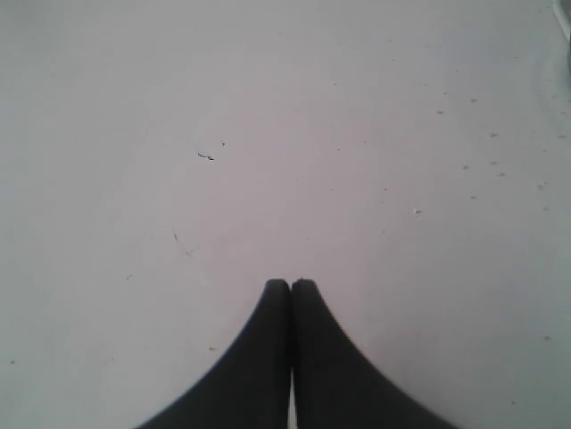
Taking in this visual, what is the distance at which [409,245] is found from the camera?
9.85 inches

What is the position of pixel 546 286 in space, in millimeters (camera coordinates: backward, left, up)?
(-227, -134, -47)

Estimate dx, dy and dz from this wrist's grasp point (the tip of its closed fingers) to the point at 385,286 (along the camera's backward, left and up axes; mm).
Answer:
(-115, -53, -17)

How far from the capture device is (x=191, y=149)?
12.57 inches

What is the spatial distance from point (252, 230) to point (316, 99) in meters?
0.130

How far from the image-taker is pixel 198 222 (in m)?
0.274

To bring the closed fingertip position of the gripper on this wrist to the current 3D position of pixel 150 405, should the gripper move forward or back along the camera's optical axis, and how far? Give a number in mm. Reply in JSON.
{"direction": "forward", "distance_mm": 87}

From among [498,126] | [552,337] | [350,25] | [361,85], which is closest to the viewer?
[552,337]

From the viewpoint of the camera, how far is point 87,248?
269mm

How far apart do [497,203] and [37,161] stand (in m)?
0.316

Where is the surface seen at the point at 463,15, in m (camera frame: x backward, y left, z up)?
(-0.396, -0.160, 0.160)

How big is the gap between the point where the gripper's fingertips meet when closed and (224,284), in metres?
0.130

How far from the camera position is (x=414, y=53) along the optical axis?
1.210 feet

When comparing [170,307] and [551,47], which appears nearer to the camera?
[170,307]

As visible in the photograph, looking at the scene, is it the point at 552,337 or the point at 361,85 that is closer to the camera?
the point at 552,337

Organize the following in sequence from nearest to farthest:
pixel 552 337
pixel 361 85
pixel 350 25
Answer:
pixel 552 337
pixel 361 85
pixel 350 25

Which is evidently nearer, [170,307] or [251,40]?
[170,307]

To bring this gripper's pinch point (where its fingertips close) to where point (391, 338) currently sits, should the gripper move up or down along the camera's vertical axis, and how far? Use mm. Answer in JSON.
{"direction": "down", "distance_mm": 38}

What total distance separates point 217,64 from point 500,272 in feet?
0.909

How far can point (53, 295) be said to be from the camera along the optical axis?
0.820 ft

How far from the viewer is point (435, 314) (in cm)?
22.2

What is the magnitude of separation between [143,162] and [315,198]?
12.9cm

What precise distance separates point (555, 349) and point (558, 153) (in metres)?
0.135

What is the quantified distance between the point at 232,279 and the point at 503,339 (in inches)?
5.49

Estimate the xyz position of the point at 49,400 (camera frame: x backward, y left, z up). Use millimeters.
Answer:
(-213, 112, -99)

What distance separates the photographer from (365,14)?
0.414 m

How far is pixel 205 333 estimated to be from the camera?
0.743 feet
